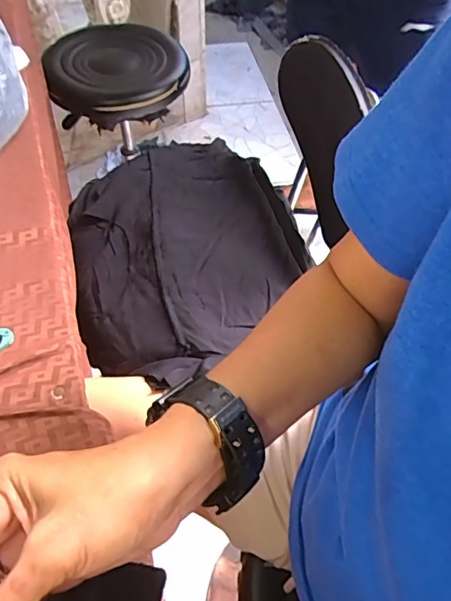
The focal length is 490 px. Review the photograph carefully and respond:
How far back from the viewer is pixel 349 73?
633 mm

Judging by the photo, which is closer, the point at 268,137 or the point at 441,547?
the point at 441,547

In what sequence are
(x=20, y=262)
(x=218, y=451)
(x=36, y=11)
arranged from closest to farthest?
(x=218, y=451)
(x=20, y=262)
(x=36, y=11)

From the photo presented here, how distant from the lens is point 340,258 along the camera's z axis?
362mm

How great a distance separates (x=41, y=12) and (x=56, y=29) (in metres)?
0.073

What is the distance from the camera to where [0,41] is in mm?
625

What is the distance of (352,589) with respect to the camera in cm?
35.2

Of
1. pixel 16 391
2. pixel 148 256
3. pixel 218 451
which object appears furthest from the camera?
pixel 148 256

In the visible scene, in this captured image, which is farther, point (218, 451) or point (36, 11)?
point (36, 11)

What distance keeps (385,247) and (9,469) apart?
23.9cm

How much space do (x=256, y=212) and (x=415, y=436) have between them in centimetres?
49.2

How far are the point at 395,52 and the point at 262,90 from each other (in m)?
1.083

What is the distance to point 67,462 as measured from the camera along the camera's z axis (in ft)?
0.745

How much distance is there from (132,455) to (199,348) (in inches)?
14.10

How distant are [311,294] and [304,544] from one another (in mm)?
219

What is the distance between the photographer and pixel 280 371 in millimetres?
298

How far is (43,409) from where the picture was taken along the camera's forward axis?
16.57 inches

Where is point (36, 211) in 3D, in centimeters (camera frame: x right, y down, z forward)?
(-22.2, -10.5, 56.7)

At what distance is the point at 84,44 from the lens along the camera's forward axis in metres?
1.068

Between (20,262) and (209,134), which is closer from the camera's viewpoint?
(20,262)

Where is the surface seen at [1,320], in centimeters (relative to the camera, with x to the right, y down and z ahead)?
(-22.3, 2.0, 48.4)

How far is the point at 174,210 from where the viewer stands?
0.707 metres

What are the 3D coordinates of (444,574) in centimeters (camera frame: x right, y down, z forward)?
(12.5, 15.6, 28.1)
